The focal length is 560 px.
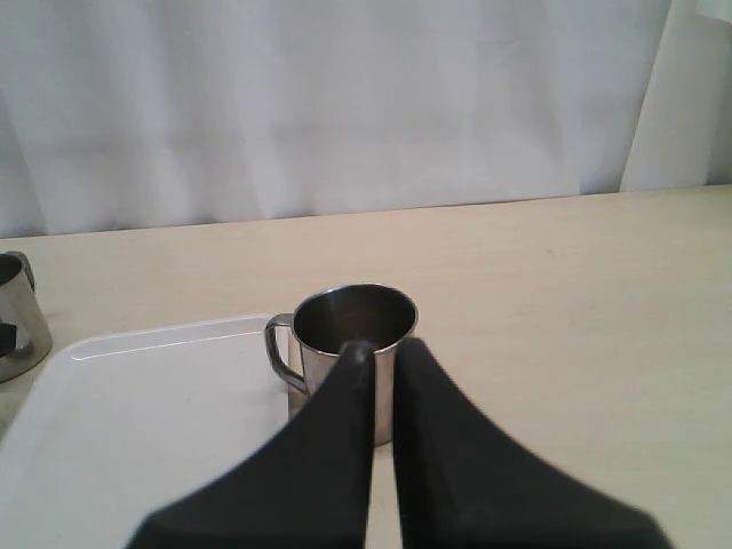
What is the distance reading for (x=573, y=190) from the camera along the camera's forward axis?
2.358ft

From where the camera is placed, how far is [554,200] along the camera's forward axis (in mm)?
716

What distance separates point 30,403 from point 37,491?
3.57 inches

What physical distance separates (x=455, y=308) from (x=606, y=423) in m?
0.167

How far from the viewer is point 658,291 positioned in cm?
52.1

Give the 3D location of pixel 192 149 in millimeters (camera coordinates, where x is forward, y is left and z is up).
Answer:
(668, 203, 121)

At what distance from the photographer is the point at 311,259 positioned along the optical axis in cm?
61.8

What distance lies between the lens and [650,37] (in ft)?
2.052

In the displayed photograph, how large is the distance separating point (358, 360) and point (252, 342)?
1.324 ft

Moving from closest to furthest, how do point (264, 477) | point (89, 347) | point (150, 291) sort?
point (264, 477) → point (89, 347) → point (150, 291)

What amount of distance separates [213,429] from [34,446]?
125mm

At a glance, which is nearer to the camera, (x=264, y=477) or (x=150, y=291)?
(x=264, y=477)

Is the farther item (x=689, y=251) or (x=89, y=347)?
(x=689, y=251)

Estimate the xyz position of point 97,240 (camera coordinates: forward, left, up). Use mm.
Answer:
(700, 329, 14)

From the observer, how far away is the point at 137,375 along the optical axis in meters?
0.461

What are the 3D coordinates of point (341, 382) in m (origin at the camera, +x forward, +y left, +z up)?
(0.094, 0.004, -0.022)

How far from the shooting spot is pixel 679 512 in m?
0.320

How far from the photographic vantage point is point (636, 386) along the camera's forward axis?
1.353 feet

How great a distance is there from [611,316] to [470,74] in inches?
12.14

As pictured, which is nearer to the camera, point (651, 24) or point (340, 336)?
point (340, 336)

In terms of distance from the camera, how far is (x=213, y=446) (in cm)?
38.7

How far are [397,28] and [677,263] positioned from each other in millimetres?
374

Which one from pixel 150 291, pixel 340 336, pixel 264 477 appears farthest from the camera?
pixel 150 291
